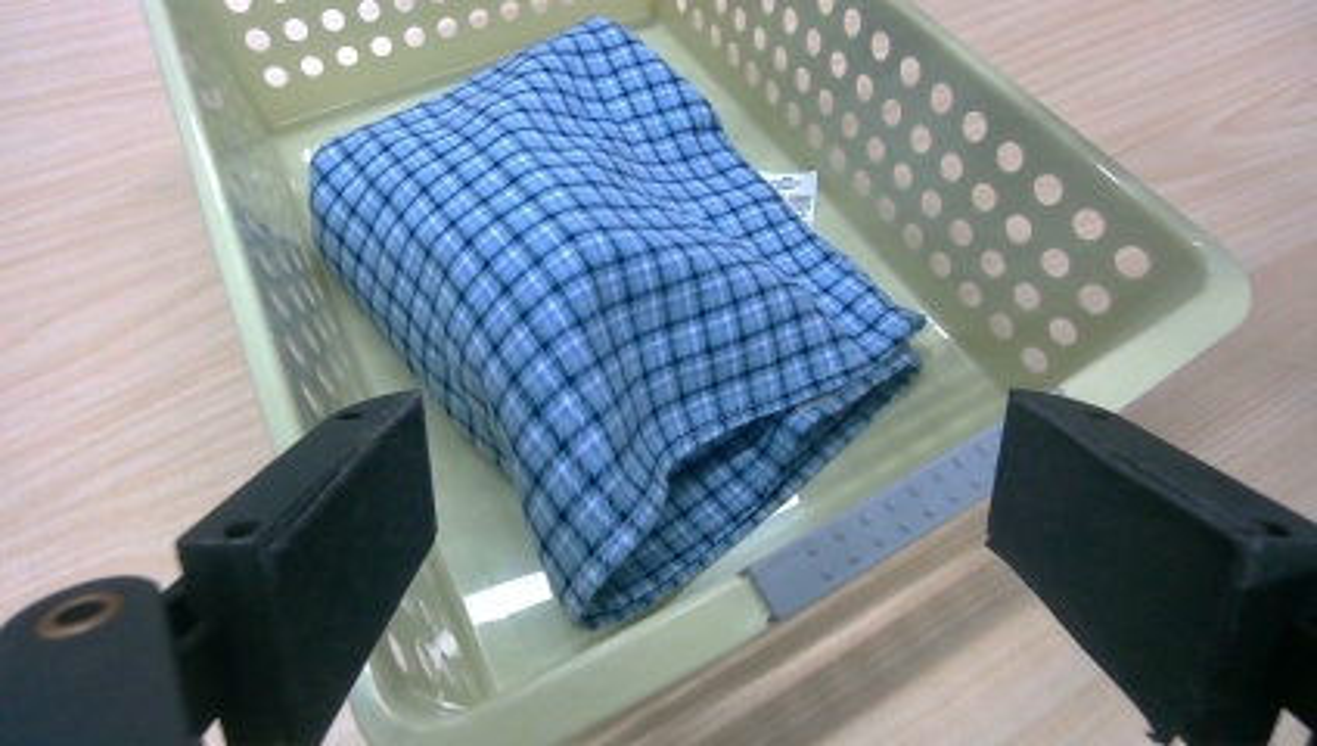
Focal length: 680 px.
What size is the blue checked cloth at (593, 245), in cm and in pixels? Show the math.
True size: about 18.8 cm
Edges: (477, 75), (774, 509)
Size in pixels = sqrt((774 - 477)^2 + (509 - 75)^2) = 526 px
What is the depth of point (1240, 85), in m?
0.334
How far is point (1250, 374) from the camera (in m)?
0.244
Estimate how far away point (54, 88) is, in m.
0.302
